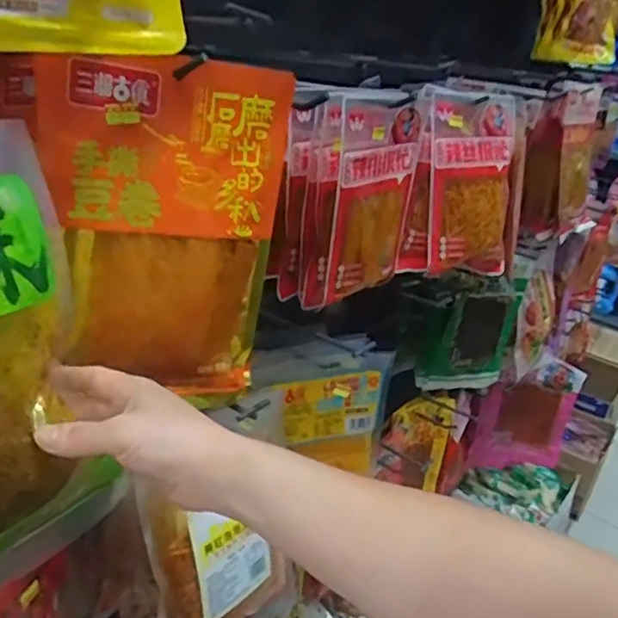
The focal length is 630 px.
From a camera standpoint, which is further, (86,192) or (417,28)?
(417,28)

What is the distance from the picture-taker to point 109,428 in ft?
1.135

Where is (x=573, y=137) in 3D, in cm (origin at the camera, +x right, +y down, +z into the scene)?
(47.6, -30.9, 113.0)

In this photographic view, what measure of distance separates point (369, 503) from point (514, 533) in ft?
0.235

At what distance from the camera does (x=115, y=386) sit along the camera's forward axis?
0.394 meters

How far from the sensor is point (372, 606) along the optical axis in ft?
1.047

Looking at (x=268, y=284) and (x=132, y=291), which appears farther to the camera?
(x=268, y=284)

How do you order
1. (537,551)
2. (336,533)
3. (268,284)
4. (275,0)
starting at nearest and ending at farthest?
1. (537,551)
2. (336,533)
3. (268,284)
4. (275,0)

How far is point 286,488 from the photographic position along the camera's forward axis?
0.339m

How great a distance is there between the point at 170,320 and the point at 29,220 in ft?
0.445

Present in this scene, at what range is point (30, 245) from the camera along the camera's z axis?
0.358 metres

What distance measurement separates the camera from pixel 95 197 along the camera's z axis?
418 millimetres

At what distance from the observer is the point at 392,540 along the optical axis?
0.315 meters

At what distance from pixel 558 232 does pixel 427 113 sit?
498 millimetres

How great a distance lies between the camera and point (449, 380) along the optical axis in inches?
45.94

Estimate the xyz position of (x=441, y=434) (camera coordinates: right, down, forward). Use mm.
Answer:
(254, 240, 1206)

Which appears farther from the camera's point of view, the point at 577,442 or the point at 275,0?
the point at 577,442

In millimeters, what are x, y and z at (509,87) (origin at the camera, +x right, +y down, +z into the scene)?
(331, -365, 1034)

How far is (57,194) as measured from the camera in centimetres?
41.1

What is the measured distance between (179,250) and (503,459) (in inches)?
46.98

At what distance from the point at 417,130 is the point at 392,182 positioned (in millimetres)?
72

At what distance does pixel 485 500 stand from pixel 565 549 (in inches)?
52.08

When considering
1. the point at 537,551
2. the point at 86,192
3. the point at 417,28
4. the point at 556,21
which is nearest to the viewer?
the point at 537,551
